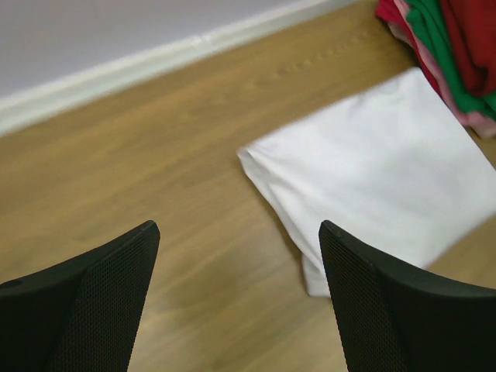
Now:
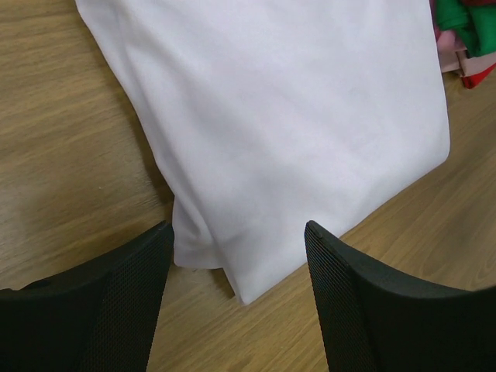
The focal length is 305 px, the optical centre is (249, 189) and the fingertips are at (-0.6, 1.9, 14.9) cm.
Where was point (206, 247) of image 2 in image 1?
[323, 278]
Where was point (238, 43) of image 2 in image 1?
[323, 168]
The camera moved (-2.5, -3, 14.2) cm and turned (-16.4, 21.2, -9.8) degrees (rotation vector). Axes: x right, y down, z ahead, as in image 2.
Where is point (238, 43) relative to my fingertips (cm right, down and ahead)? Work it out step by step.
Same point in image 1: (323, 168)
Lens distortion: small
With the camera's turn undone = (323, 168) rotated by (16.4, -21.2, 9.8) degrees = (220, 81)
Parallax in y = 81 − 43 = 38 px
Pixels from centre = 81 − 189 = -108 px
Depth = (focal length × move down − pixels from centre × move ahead) ÷ parallax = (305 × (-3) − (-108) × 14.2) ÷ 38 = (-915 − (-1533.6)) ÷ 38 = 618.6 ÷ 38 = 16.3 cm
Right of the camera = (x − centre x) × depth ÷ focal length = (238 − 249) × 16.3 ÷ 305 = -0.6 cm
Down from the camera = (y − centre y) × depth ÷ focal length = (43 − 189) × 16.3 ÷ 305 = -7.8 cm
From the fingertips = (right, down, depth) − fingertips = (-0.6, -7.8, 16.3) − (-0.6, 1.9, 14.9) = (0.0, -9.7, 1.4) cm
Would closing now pinch that exact spot? no
